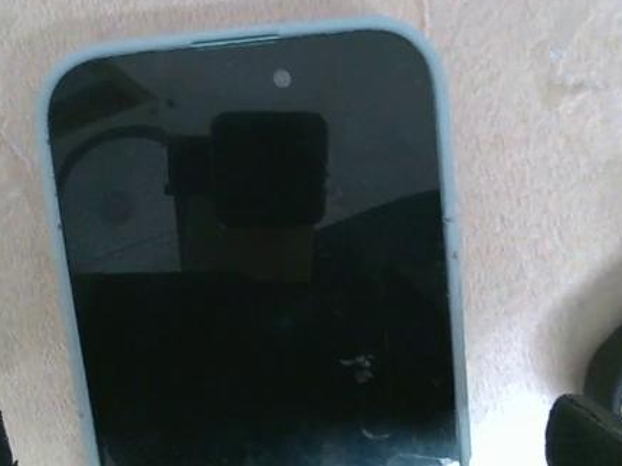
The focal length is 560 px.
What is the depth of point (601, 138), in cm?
11.5
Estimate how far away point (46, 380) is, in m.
0.115
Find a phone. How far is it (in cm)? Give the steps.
Pixel: (252, 200)
Endpoints: (68, 320), (459, 296)
Size in pixels = √((459 - 68)² + (320 - 296)²) = 392 px
Real size ≈ 7.8 cm
Distance from the camera = focal length × real size / size in pixels = 560 × 7.8 / 392 = 11.1 cm
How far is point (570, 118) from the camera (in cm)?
11.5
